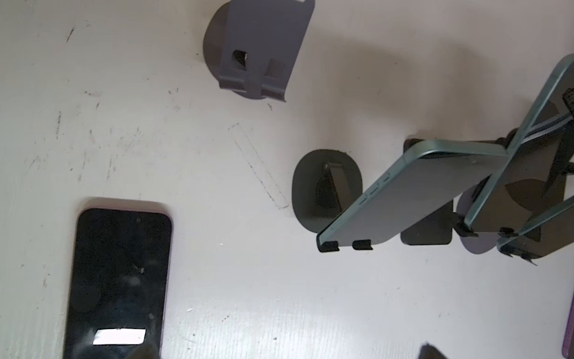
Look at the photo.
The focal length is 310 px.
[request] the point at [56, 247] or the point at [426, 69] nearer to camera
[reply] point at [56, 247]
[request] Distance of the point at [238, 213] from the lens (cm)? Number only.
[reply] 29.3
[request] Along the optical axis, what's the offset from the point at [174, 186] to the point at [379, 279] (cm)? Number only.
[reply] 6.9
[request] Between the point at [133, 94] and the point at [209, 11], how far is it (cm)? Number only.
[reply] 10.0
[request] I'm wondering how far the point at [56, 247] is from the point at [174, 186]. Answer in cm. Number only.
[reply] 9.9
[request] How far are the point at [426, 69] and the point at [379, 279] from each other (cm)? Number only.
[reply] 23.9
[request] From the camera, how far is the point at [133, 94] (cm)? Number only.
[reply] 26.6
[request] Determine whether the point at [209, 11] is located at a distance greater than 52 cm from the camera.
[reply] No
